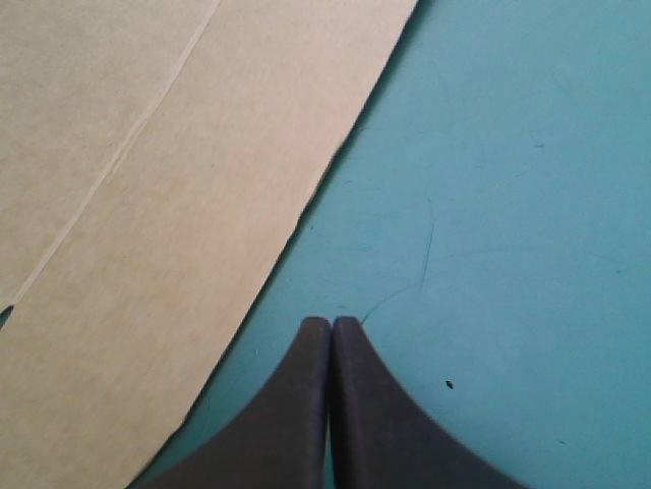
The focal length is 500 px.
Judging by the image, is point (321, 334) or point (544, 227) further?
point (544, 227)

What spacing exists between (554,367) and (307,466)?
0.167 m

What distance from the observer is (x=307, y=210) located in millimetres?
231

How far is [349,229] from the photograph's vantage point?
227 millimetres

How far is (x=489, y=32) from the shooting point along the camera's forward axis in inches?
10.19

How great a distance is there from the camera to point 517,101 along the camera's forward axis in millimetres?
244

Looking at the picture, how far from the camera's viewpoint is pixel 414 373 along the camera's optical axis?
20.1 cm

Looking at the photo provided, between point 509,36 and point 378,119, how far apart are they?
0.081 meters

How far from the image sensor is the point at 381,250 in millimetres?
222

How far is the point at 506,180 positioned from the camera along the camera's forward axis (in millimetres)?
229

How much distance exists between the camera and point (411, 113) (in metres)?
0.245

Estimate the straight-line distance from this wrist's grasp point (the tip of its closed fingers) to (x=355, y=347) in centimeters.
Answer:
2.3

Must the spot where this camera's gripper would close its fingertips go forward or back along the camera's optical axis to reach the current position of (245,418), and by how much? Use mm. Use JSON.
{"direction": "back", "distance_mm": 46}

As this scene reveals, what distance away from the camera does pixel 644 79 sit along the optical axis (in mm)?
242

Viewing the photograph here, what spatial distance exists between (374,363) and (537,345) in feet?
0.441

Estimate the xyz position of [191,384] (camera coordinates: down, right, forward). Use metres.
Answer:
(0.067, -0.054, 0.207)

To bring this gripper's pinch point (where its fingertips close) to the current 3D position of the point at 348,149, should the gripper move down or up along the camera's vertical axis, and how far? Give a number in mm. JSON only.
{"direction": "up", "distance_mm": 66}

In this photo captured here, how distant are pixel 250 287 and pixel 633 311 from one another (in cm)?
15.7

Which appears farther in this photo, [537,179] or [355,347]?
[537,179]

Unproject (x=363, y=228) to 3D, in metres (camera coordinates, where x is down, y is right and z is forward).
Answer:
(0.004, 0.018, 0.227)

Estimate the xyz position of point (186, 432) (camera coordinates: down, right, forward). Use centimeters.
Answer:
(8.5, -5.5, 20.3)

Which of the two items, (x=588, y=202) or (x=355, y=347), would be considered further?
(x=588, y=202)

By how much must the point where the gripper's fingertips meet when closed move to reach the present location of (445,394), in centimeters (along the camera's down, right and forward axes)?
(3.6, 4.6, 7.6)

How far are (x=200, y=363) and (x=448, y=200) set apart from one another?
5.07 inches

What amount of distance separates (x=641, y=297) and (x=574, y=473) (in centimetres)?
7.4
